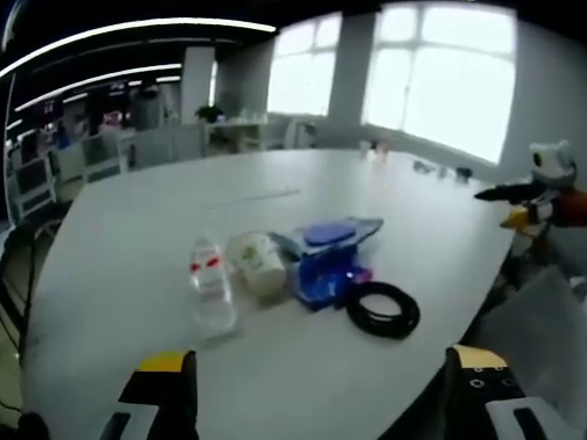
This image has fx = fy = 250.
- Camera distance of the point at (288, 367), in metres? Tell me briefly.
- The point at (288, 367) appears at a camera distance of 0.235 m.
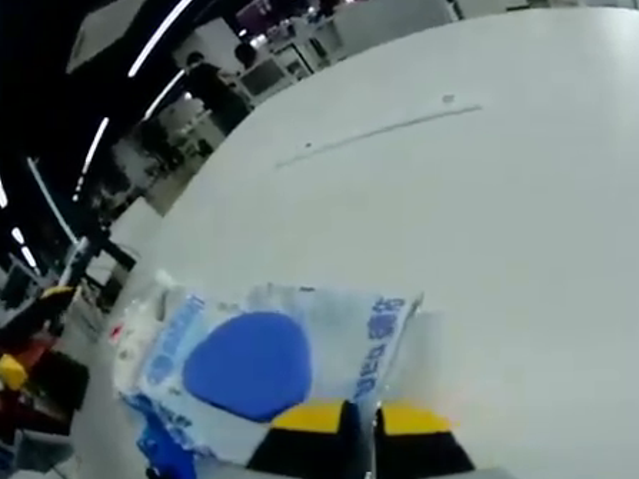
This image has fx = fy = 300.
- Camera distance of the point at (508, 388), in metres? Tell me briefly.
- The point at (508, 388) appears at a camera distance of 0.102 m.
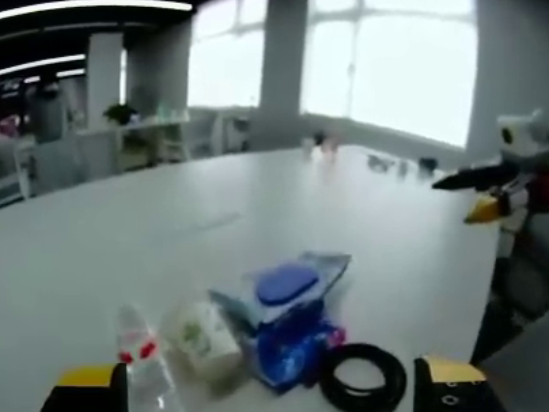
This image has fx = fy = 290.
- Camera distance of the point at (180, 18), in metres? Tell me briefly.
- The point at (180, 18) appears at a camera distance of 4.125 m.
